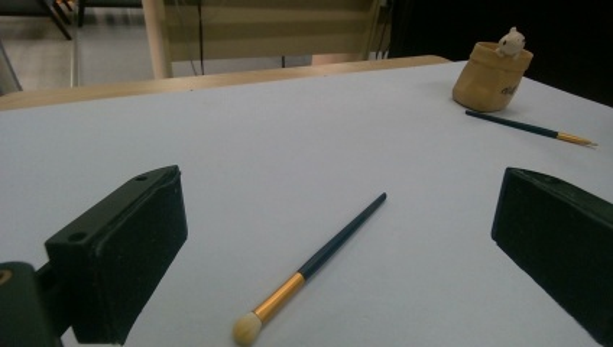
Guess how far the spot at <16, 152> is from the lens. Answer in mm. 248
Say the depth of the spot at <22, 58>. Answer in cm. 211.2
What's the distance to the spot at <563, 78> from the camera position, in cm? 92.9
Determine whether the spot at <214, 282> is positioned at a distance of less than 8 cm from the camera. no
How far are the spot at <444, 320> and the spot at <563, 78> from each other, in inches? 42.7
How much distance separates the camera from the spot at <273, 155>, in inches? 11.3
